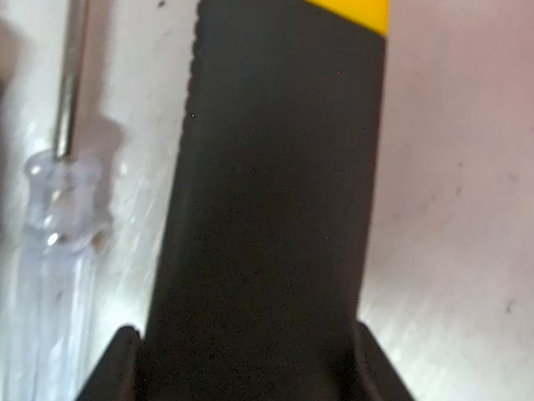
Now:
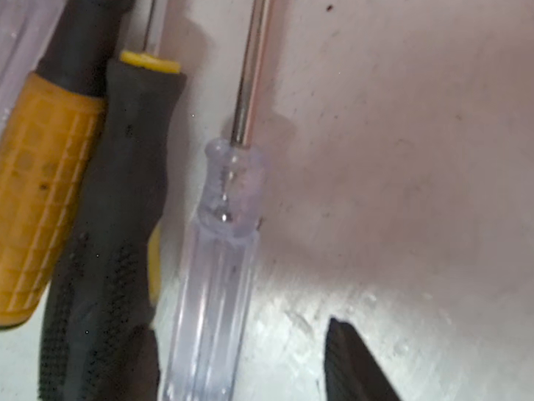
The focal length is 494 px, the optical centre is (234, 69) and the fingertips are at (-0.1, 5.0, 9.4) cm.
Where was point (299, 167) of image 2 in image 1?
[138, 175]
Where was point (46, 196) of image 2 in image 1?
out of view
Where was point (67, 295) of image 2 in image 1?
out of view
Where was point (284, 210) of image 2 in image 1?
[123, 222]
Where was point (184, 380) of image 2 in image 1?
out of view
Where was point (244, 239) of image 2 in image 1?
[77, 259]
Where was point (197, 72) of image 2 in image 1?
[14, 77]
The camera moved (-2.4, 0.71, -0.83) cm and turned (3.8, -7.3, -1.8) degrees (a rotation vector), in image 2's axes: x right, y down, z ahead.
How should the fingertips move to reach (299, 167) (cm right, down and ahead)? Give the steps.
Match in image 1: (138, 175)
Lens distortion: small
With the camera's turn undone = (138, 175) rotated by (-3.8, 7.3, 1.8) degrees = (197, 206)
Disparity in x = 197 - 299 = -102 px
Pixels from centre = 197 - 234 = -37 px
Depth = (focal length × move right - pixels from centre × move ahead) / disparity = (494 × (-2.4) - (-37) × (-0.83)) / (-102) = (-1185.6 - 30.71) / (-102) = -1216.31 / (-102) = 11.9 cm
Right of the camera ≈ 1.6 cm
Down from the camera ≈ 2.2 cm
From the fingertips = (right, down, depth) - fingertips = (1.6, 2.2, 11.9) - (-0.1, 5.0, 9.4) = (1.7, -2.8, 2.5) cm
Between the fingers? no
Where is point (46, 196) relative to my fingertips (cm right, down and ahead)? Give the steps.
Match in image 1: out of view, so can't triangulate
Depth by eye ≈ 10.9 cm
Right of the camera ≈ -4.1 cm
Down from the camera ≈ 2.6 cm
From the fingertips = (right, down, depth) - fingertips = (-4.1, 2.6, 10.9) - (-0.1, 5.0, 9.4) = (-4.0, -2.4, 1.5) cm
Between the fingers? no
